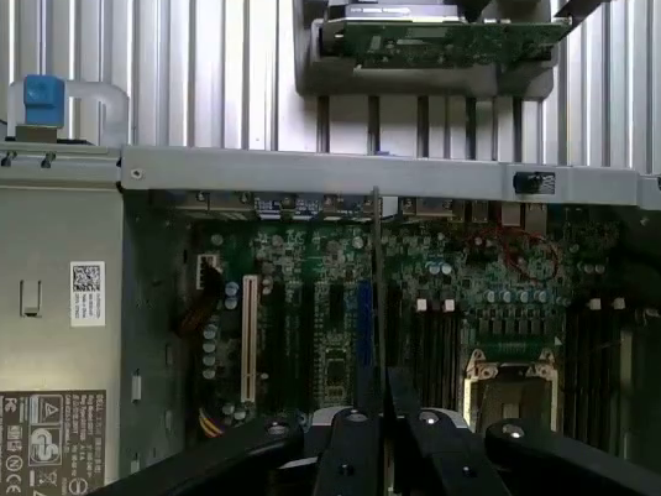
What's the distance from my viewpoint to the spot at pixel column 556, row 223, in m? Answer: 0.376
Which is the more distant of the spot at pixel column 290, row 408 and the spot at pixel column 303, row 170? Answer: spot at pixel column 290, row 408
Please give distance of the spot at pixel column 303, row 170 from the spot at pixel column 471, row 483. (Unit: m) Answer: 0.143
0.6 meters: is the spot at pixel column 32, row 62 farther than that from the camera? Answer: No
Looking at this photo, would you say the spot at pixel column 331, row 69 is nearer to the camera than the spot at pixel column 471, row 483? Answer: No
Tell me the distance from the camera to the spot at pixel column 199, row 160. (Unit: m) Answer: 0.195
